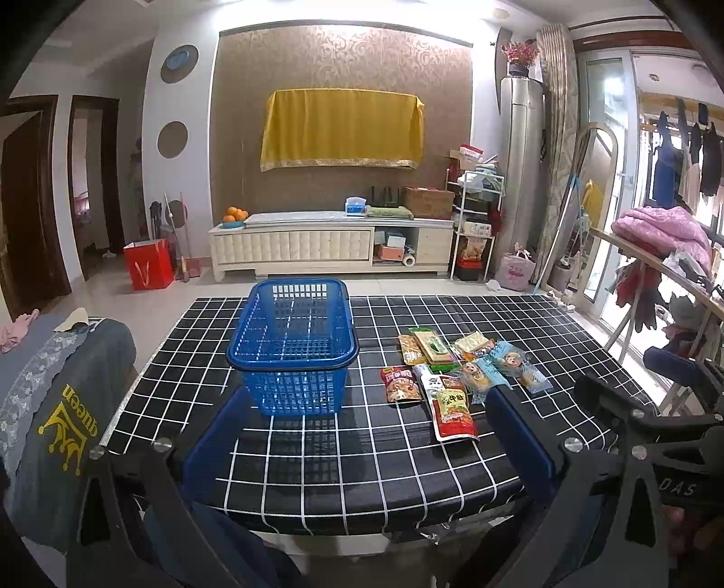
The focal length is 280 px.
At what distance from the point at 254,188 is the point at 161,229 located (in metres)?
0.852

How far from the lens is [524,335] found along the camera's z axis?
1.926 ft

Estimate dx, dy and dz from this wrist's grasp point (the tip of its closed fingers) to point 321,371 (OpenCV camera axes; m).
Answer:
(-0.050, 0.043, 0.180)

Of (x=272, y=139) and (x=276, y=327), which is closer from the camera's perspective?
(x=276, y=327)

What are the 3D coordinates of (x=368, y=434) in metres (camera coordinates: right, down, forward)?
(0.004, 0.181, 0.353)

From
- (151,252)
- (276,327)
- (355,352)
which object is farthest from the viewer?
(151,252)

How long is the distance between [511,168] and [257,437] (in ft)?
6.755

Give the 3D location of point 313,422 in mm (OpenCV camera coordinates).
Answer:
(-74, 170, 367)

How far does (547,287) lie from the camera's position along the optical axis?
1.793 m

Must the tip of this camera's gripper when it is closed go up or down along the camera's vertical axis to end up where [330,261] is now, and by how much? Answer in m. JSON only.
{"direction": "up", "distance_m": 0.299}

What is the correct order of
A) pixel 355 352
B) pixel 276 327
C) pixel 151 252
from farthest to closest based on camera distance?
pixel 151 252, pixel 276 327, pixel 355 352

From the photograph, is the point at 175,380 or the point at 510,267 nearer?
the point at 175,380

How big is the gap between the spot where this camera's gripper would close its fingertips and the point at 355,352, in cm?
20.6

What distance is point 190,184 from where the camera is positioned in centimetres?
161.4

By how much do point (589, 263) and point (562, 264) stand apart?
1.209ft

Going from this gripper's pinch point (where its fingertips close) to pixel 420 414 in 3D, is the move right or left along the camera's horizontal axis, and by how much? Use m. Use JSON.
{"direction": "right", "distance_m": 0.082}

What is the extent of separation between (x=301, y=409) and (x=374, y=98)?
1888 mm

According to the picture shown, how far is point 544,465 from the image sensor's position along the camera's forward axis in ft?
0.205

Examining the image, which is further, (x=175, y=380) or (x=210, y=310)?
(x=210, y=310)

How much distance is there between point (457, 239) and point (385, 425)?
162.6cm

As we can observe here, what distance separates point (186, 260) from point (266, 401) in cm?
192.0

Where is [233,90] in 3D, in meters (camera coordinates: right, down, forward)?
(-0.943, -1.521, 1.366)

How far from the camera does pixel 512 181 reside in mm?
1612

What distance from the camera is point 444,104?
156.8 cm

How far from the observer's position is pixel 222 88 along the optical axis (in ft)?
4.403

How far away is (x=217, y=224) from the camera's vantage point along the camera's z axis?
180.3 centimetres

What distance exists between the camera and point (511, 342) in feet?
1.844
